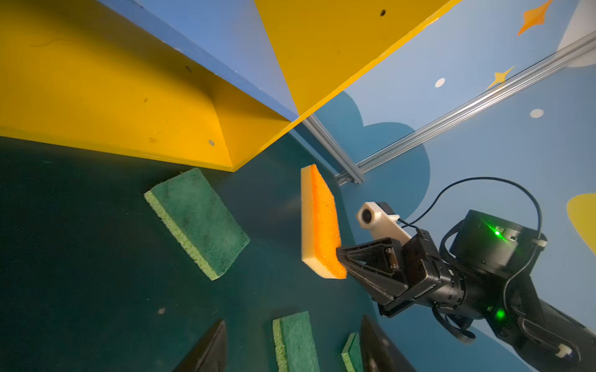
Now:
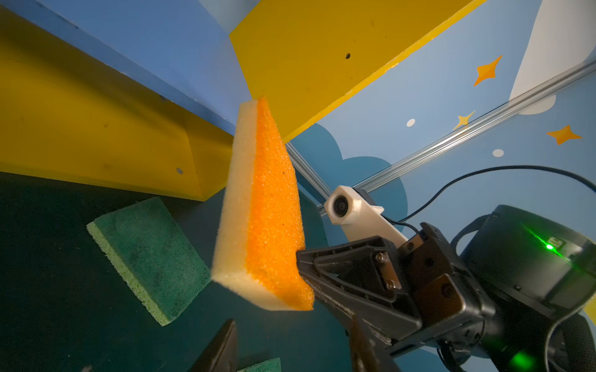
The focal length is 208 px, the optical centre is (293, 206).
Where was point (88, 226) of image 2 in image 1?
[146, 194]
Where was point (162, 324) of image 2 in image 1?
[212, 278]
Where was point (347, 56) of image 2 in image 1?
[382, 12]
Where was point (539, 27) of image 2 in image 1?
out of view
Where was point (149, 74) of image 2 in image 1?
[198, 49]
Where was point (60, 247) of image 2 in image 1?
[127, 213]
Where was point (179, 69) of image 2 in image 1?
[218, 41]
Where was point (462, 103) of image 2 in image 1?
[501, 57]
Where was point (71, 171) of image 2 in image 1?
[126, 146]
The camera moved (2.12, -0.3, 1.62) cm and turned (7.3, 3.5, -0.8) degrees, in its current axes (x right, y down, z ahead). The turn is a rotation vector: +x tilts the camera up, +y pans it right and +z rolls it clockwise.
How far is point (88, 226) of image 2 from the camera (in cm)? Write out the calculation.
Match in image 1: (146, 194)
Lens distortion: small
With the camera's turn undone = (146, 194) rotated by (-7.3, -3.5, 0.8) degrees = (126, 218)
Shift in x = 126 - 88 = 38 px
Pixels from centre = 126 - 293 = -167 px
Depth = (focal length * move right - pixels from centre * move ahead) / shift = (208 * 2.12 - (-167) * 1.62) / 38 = (440.96 - (-270.54)) / 38 = 711.5 / 38 = 18.7 cm
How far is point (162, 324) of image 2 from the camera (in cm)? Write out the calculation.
Match in image 1: (212, 278)
Lens distortion: small, but non-square pixels can throw off triangulation
Depth by eye ~ 20.7 cm
